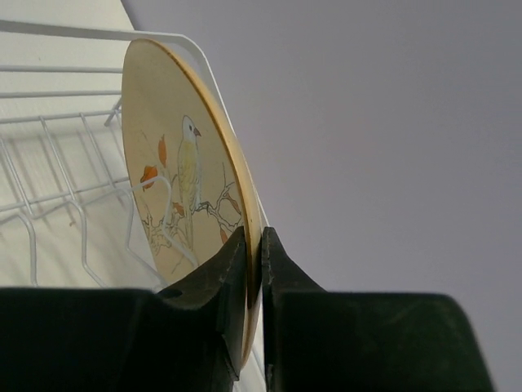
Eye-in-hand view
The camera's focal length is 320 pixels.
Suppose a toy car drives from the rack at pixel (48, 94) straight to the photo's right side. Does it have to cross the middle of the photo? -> yes
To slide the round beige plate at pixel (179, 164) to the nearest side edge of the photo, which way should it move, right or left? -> left
